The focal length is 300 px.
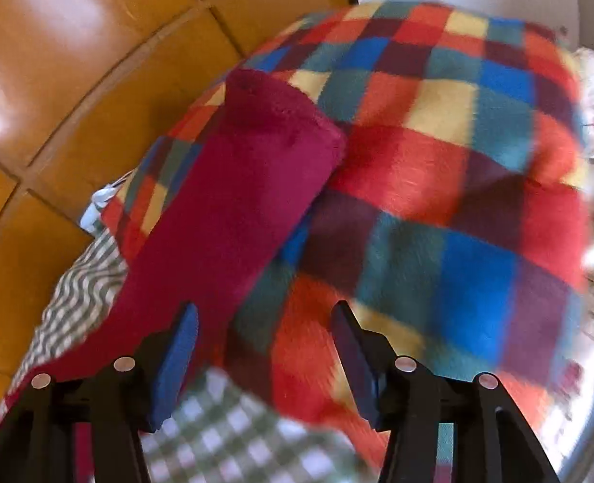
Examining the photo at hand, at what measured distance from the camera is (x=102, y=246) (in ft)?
1.190

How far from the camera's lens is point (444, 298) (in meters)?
0.117

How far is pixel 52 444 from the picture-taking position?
1.60 inches

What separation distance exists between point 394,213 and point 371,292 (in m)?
0.041

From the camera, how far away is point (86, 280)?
0.320 m

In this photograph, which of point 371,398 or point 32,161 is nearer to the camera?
point 371,398

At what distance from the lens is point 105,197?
375 millimetres

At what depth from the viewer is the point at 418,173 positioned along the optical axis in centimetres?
14.5

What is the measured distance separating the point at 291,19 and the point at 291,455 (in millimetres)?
660

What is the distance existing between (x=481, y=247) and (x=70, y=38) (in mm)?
488

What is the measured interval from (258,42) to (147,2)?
0.220 metres

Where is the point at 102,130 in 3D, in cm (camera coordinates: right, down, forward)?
(-27.8, -16.2, 34.5)

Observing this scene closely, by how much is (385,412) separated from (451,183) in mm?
115

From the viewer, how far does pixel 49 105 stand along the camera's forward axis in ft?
0.881

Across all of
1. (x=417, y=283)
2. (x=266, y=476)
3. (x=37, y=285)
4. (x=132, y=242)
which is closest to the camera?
(x=417, y=283)

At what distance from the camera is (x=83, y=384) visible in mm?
65

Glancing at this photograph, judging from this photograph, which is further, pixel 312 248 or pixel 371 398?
pixel 312 248

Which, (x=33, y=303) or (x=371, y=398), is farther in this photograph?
(x=33, y=303)

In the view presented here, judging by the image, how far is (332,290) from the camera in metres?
0.146

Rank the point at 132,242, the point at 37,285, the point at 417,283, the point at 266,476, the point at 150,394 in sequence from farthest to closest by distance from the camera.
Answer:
the point at 37,285 > the point at 132,242 > the point at 266,476 > the point at 417,283 > the point at 150,394

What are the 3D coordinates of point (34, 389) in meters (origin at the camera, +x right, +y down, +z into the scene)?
(-0.072, 0.043, 0.052)

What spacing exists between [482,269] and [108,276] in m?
0.367

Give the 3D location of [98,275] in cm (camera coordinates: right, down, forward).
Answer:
(-24.9, 4.5, 31.8)
